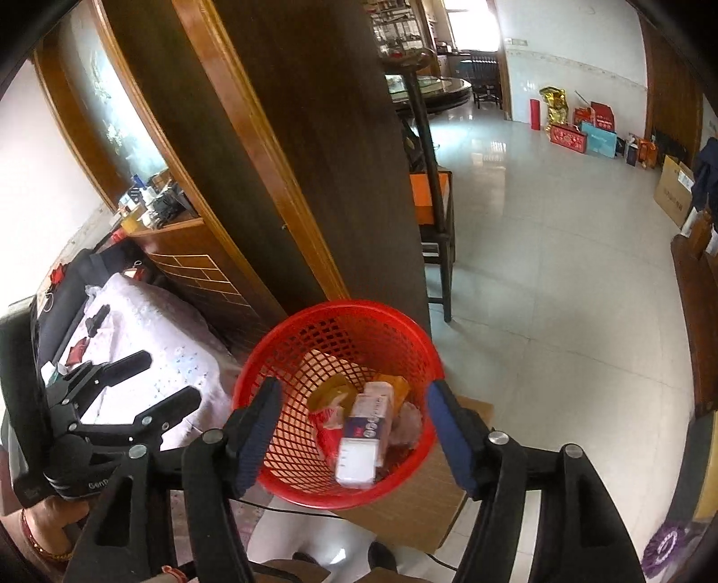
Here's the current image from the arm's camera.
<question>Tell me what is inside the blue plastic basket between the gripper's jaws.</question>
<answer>The basket is red, not blue; it holds packages.</answer>
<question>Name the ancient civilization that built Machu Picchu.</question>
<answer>The Inca</answer>
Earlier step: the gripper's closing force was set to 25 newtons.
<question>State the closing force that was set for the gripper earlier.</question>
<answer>The gripper's closing force was set to 25 newtons.</answer>
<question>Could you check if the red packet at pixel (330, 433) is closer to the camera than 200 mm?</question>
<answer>no</answer>
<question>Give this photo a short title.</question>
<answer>Gripper over a household basket</answer>
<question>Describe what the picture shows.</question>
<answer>A black gripper is positioned around a red plastic basket holding a few packages, in a home with a shiny pale floor and dark wooden furniture.</answer>
